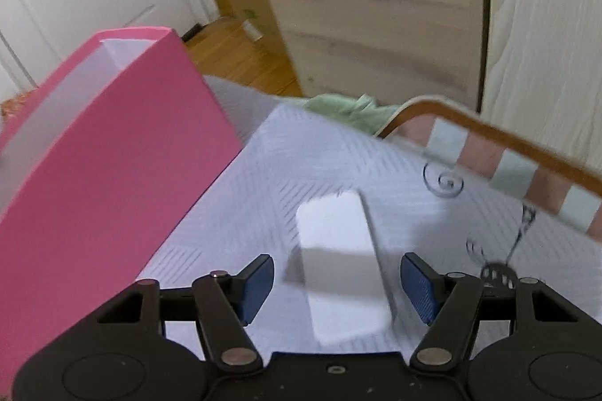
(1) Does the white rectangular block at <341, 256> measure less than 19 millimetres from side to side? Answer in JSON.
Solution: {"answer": false}
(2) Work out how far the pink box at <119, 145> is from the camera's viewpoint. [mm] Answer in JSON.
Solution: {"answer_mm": 162}
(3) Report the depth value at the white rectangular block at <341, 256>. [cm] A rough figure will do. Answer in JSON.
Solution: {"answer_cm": 18}
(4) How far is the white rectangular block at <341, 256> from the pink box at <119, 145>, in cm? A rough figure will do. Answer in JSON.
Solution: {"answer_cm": 14}
